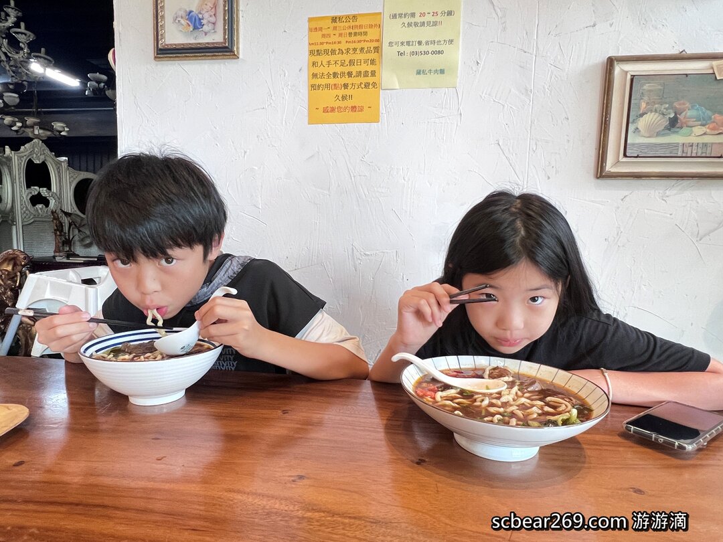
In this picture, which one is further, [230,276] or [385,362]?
[230,276]

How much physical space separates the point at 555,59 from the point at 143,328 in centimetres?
159

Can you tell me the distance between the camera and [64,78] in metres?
4.77

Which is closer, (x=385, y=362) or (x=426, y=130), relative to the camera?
(x=385, y=362)

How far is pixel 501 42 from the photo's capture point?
1.52 metres

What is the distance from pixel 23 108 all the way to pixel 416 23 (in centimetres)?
605

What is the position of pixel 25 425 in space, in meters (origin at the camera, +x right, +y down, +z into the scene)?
(-0.66, 0.30, 0.83)

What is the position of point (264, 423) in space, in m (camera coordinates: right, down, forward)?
(-0.19, 0.30, 0.84)

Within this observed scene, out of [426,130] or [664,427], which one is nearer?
[664,427]

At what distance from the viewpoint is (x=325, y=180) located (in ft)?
5.60

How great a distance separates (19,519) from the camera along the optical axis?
56 cm

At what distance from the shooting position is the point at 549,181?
60.9 inches

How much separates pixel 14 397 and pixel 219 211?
0.65 m

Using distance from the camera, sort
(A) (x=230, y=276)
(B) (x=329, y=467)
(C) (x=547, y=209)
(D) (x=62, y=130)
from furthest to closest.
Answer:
(D) (x=62, y=130), (A) (x=230, y=276), (C) (x=547, y=209), (B) (x=329, y=467)

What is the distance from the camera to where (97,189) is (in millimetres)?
1123

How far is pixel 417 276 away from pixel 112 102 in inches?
208

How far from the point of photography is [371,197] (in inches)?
66.0

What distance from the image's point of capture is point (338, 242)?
1.72m

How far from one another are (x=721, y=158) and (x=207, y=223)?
1658mm

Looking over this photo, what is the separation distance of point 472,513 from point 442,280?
0.73m

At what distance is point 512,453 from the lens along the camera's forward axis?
0.70 m

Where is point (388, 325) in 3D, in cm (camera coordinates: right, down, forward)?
(11, 22, 173)

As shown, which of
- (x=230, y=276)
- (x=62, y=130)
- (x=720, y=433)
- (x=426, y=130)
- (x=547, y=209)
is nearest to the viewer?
(x=720, y=433)
